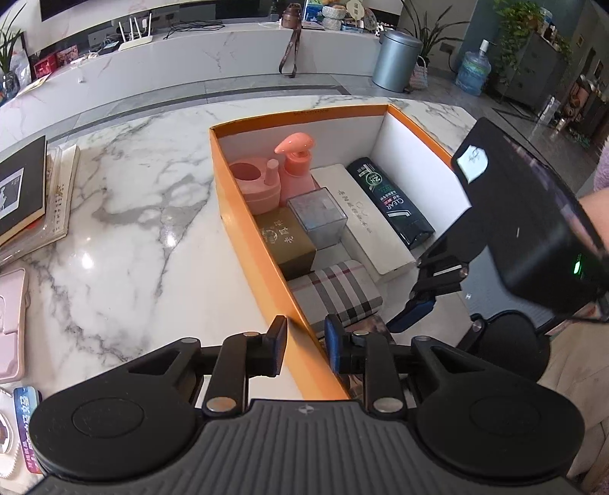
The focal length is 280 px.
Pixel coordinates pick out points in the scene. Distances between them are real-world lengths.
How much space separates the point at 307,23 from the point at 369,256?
5.831 ft

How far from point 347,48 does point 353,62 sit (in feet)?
0.378

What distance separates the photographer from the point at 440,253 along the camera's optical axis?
19.7cm

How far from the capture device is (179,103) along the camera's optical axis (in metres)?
1.180

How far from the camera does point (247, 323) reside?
0.252 metres

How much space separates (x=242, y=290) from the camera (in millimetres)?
270

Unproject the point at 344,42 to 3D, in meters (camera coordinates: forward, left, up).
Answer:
(1.392, -0.243, 1.314)

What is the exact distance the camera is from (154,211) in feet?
1.010

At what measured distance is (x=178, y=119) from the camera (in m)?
0.422

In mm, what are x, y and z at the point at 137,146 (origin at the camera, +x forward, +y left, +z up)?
(375, 268, 174)

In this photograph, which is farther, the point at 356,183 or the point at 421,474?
the point at 356,183

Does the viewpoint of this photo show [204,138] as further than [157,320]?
Yes

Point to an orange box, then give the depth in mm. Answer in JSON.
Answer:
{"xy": [247, 229], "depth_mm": 186}

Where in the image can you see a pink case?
[11, 320]

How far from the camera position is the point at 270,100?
0.484 m

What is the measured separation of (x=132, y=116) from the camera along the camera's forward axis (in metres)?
1.097

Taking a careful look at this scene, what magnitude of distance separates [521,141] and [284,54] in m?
1.885

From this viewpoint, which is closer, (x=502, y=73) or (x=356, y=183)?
(x=356, y=183)

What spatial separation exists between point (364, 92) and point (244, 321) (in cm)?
164.8
